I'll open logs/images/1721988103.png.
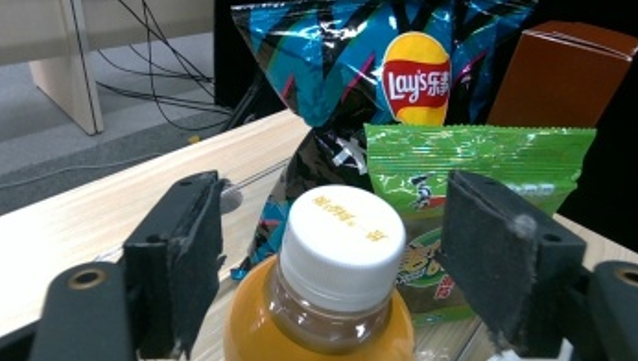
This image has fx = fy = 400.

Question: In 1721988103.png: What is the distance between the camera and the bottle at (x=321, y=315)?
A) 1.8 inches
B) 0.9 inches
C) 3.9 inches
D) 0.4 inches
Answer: C) 3.9 inches

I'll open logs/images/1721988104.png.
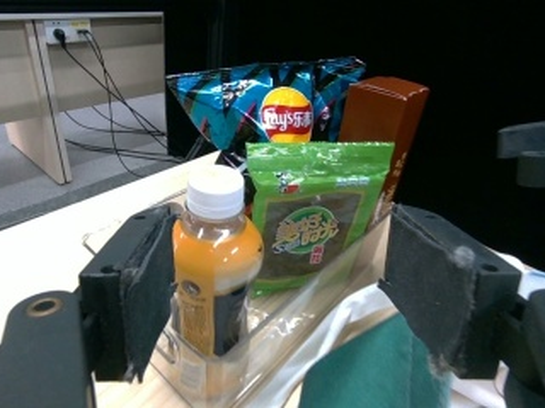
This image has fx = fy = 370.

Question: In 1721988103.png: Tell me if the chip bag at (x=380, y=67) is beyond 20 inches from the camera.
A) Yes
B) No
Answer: B) No

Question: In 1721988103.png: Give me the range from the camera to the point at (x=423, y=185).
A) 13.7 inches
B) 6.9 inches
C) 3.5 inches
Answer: B) 6.9 inches

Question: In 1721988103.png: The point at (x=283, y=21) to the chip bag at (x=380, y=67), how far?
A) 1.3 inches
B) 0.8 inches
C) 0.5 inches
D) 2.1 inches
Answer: D) 2.1 inches

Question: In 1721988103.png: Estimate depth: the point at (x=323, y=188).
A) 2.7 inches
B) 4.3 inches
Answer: B) 4.3 inches

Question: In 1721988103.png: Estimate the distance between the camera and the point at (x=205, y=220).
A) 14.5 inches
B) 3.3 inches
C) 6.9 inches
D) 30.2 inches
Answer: B) 3.3 inches

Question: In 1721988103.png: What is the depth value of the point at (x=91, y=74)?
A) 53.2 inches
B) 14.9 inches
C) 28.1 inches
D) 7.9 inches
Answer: A) 53.2 inches

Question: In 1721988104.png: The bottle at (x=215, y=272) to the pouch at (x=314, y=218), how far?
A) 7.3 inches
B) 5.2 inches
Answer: B) 5.2 inches

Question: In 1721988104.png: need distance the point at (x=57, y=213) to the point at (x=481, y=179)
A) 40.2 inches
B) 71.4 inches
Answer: A) 40.2 inches

